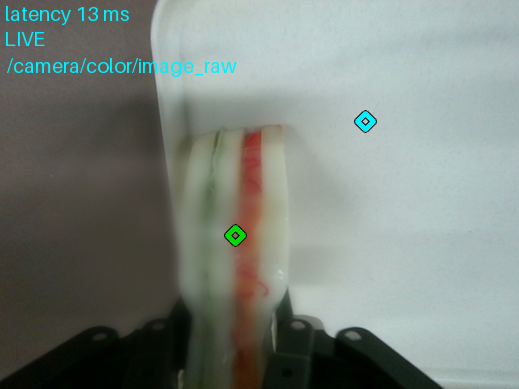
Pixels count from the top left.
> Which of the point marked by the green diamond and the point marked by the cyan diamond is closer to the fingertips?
point marked by the green diamond
